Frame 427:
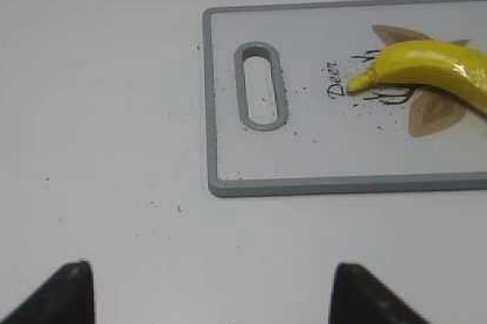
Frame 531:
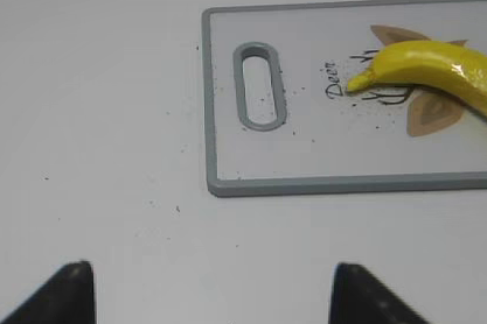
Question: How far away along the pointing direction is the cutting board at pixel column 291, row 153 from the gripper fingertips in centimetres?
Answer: 31.3

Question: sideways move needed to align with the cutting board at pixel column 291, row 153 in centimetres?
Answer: 6.5 to the right

